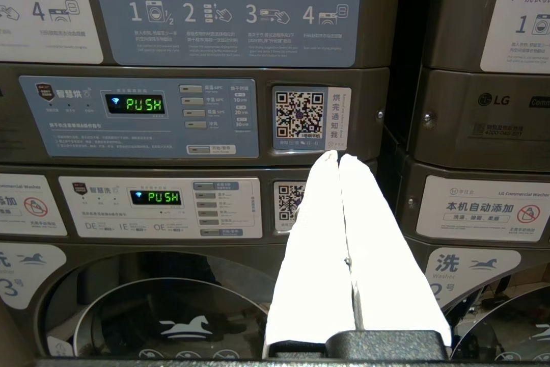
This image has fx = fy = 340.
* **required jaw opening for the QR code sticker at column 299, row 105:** 0.063 m
